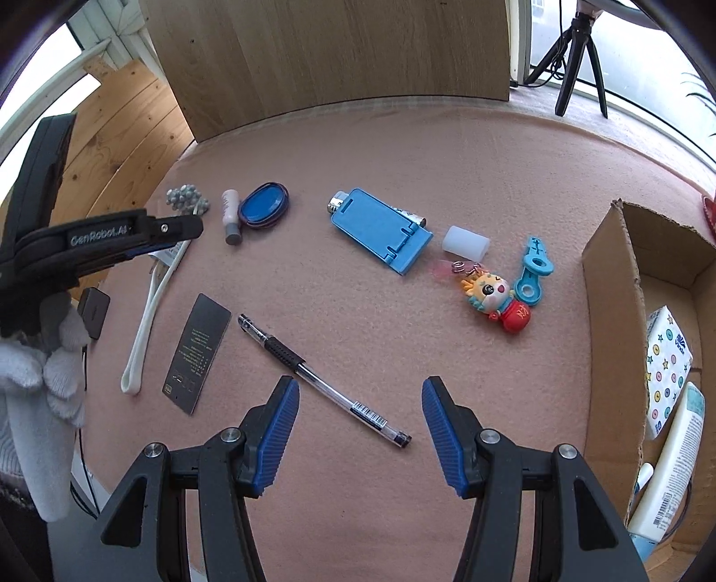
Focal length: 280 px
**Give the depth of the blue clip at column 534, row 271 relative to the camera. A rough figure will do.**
14 cm

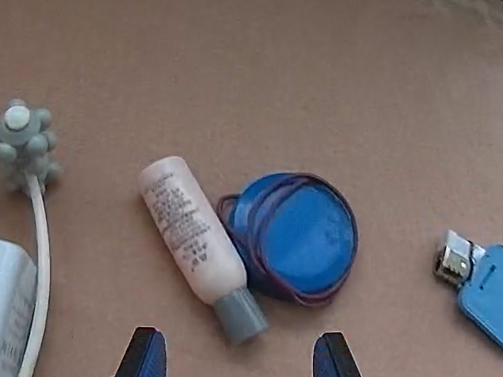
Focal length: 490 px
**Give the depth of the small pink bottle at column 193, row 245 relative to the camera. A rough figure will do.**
17 cm

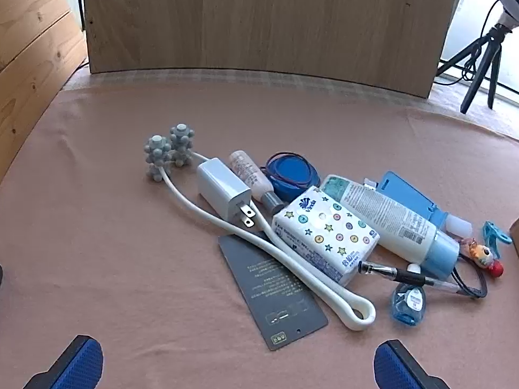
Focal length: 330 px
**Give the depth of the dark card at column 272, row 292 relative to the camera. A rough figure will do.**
25 cm

